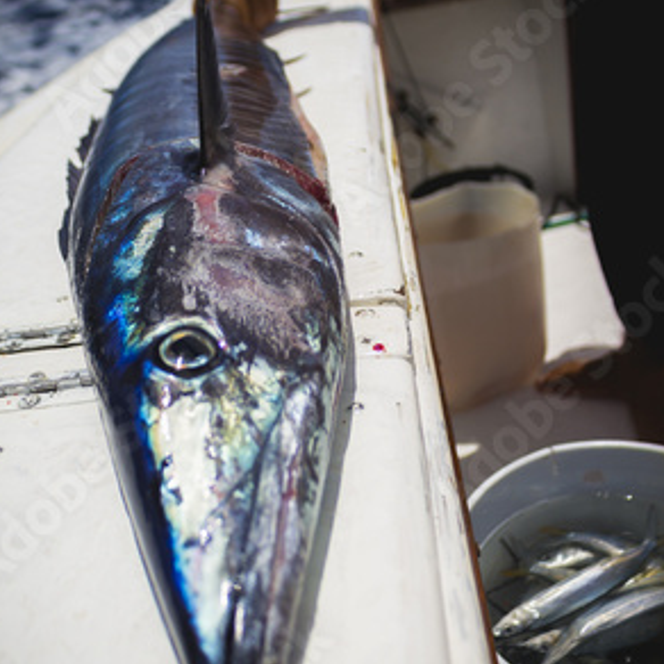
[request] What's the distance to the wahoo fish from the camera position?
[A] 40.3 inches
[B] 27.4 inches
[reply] B
